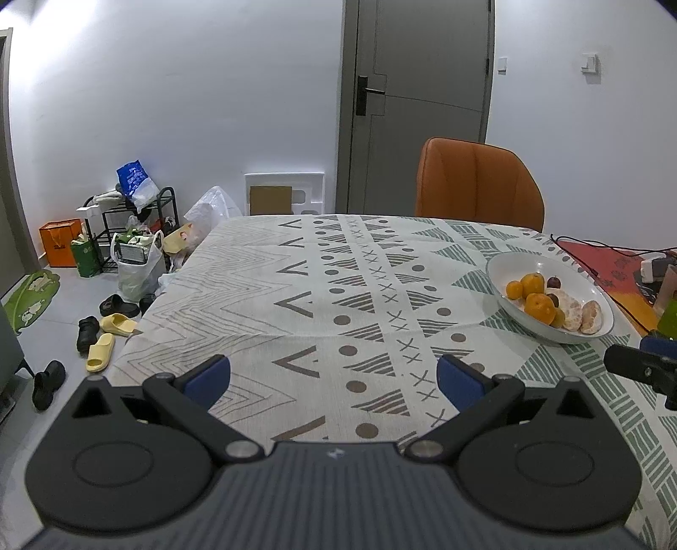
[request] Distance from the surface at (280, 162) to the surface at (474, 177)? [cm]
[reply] 116.0 cm.
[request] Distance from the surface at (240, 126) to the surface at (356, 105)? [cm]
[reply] 65.2 cm.
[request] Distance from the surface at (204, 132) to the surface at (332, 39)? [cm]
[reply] 88.5 cm.
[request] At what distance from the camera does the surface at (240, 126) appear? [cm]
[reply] 154.7 cm.
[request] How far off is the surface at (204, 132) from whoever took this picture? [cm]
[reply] 154.1 cm.
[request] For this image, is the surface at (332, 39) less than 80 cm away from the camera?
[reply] No.
